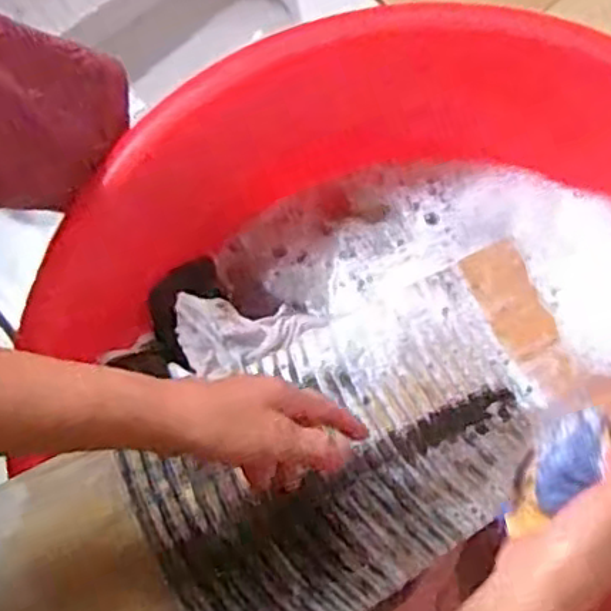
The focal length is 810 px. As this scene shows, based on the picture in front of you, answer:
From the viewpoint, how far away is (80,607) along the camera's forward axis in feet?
1.64

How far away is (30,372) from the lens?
0.41m

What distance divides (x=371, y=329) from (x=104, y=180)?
0.749 ft

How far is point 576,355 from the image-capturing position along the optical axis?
662 millimetres

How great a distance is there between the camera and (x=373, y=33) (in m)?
0.63

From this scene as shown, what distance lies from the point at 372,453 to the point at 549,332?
19.5 cm

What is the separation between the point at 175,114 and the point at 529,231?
1.047 feet

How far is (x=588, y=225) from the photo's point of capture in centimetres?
69.5

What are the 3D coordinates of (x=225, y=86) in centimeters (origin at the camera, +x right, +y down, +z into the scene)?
(-5.8, -16.5, 62.2)

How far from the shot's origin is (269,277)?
732mm

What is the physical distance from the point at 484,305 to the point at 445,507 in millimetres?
179

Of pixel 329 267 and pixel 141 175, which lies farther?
pixel 329 267

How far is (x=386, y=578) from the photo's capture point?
541mm

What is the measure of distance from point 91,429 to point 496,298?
0.37m

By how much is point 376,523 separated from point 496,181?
13.33 inches

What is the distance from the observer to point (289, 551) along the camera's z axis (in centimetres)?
54.0

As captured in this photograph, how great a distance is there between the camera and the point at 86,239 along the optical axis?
24.00 inches

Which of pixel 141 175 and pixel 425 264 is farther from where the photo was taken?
pixel 425 264

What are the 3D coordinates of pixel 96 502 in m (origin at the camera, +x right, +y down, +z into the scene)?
(-0.133, 0.127, 0.529)

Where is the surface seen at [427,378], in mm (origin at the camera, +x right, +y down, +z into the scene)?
(97, 57, 625)
